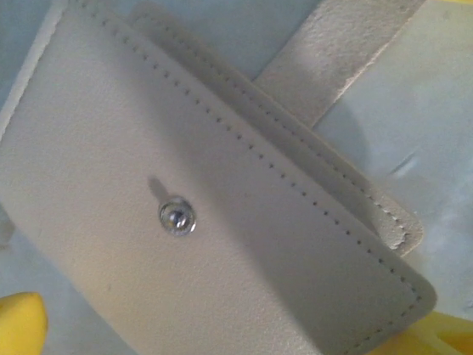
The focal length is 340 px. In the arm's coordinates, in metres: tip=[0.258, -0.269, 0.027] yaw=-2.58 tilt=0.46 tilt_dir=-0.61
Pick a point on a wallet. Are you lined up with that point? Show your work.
Wallet: at (300, 287)
Spot straight below the gripper: (207, 295)
Gap right in the picture: about 0.025 m
Gap up in the picture: about 0.014 m
Picture right, in the arm's axes = (cos(yaw), sin(yaw)) = (cos(-2.58), sin(-2.58)) = (-0.846, -0.533)
Picture up, in the arm's axes = (-sin(yaw), cos(yaw)) = (0.533, -0.846)
Move = gap right * picture right + gap up * picture up = 0.025 * (-0.846, -0.533) + 0.014 * (0.533, -0.846) = (-0.014, -0.025) m
Goal = tip + move = (0.258, -0.269) + (-0.014, -0.025) = (0.244, -0.294) m
Length of the move = sqrt((-0.014)^2 + (-0.025)^2) = 0.029 m
Lined up (within 0.02 m)? 0.029 >= 0.02, so no
